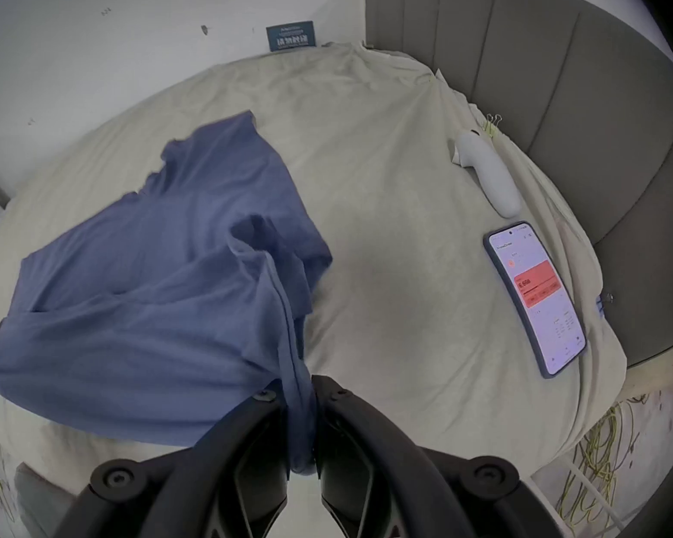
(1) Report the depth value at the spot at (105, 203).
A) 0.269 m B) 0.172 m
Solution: A)
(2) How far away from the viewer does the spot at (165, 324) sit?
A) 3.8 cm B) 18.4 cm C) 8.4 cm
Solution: B)
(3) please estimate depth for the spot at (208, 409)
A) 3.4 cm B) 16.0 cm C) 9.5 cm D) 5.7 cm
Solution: B)
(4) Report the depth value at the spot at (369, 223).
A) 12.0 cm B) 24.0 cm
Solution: B)
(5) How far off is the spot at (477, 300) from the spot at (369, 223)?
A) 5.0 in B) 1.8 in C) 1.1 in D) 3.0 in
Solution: A)
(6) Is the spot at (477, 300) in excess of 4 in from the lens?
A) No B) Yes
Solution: B)
